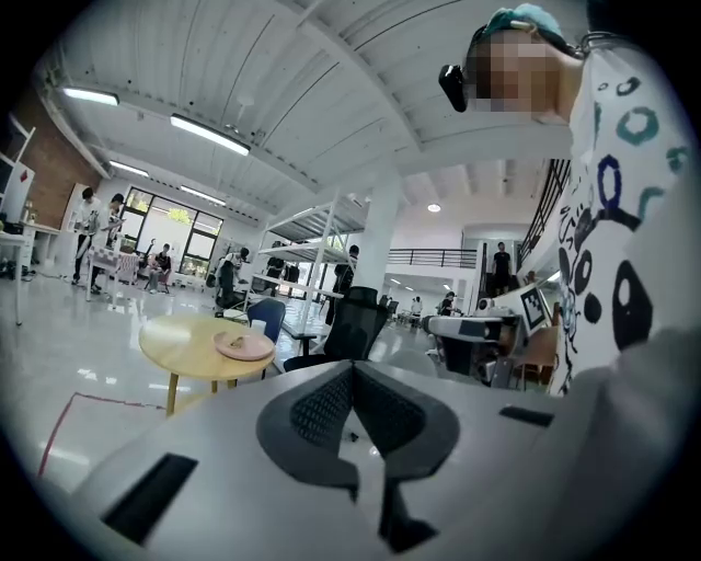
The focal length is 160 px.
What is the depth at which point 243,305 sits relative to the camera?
9.545 ft

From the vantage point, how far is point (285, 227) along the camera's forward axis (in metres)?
2.62

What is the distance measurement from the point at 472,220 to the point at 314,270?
622.7 centimetres

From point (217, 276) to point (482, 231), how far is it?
25.707 ft

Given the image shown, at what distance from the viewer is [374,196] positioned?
1949mm

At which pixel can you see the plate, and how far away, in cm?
(243, 346), 62.0 cm

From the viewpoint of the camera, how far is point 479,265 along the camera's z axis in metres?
2.68

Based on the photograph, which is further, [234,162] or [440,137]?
[234,162]

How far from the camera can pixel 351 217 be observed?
6.004ft

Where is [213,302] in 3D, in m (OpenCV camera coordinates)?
(-3.777, 0.633, 3.821)

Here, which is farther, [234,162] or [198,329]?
[234,162]

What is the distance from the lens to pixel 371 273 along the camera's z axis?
1747 millimetres

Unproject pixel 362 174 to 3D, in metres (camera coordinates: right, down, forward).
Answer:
(0.188, -1.594, 2.257)

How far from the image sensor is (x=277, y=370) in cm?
169.2

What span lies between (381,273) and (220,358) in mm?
1600

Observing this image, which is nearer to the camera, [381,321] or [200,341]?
[200,341]

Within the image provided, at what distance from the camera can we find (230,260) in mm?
2740

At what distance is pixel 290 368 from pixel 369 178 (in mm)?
2460
